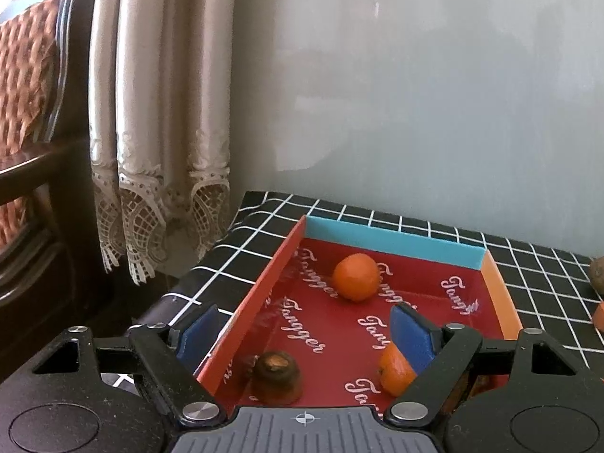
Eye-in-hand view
the kiwi at pixel (275, 378) vs the orange at pixel (357, 275) farther: orange
grip width for the orange at pixel (357, 275) (millimetres): 38
